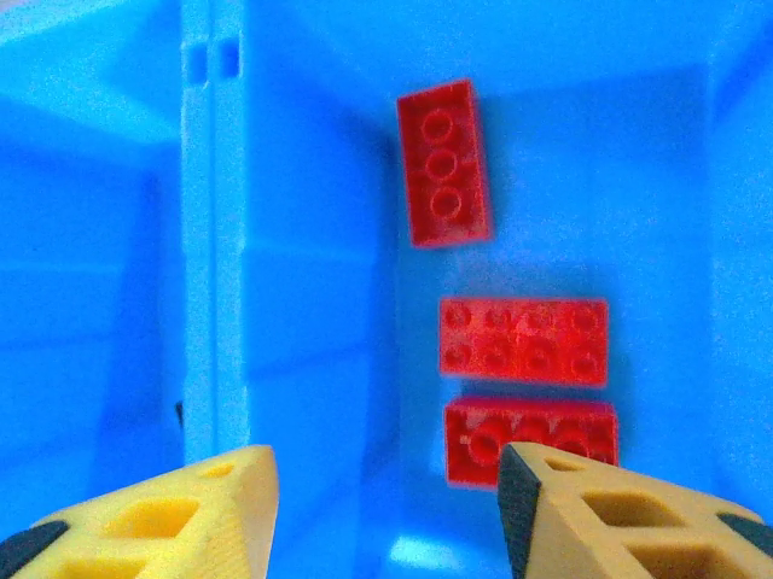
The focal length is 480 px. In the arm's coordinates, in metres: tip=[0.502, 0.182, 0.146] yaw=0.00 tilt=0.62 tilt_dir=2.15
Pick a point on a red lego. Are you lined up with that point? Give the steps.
Red lego: pixel (447, 181)
Where the gripper would land if lowered vertically: (490, 382)
Error right in the picture ≈ -0.013 m
Error up in the picture ≈ 0.086 m
Picture right, in the arm's axes = (cos(yaw), sin(yaw)) = (cos(0.00), sin(0.00)) = (1.000, 0.000)
Picture up, in the arm's axes = (-sin(yaw), cos(yaw)) = (0.000, 1.000)
Move = error right × picture right + error up × picture up = -0.013 × (1.000, 0.000) + 0.086 × (0.000, 1.000) = (-0.013, 0.086) m
New position = tip + move = (0.502, 0.182) + (-0.013, 0.086) = (0.489, 0.268) m
Length of the move = √((-0.013)² + 0.086²) = 0.087 m
Lined up (within 0.02 m)? 0.087 ≥ 0.02, so no
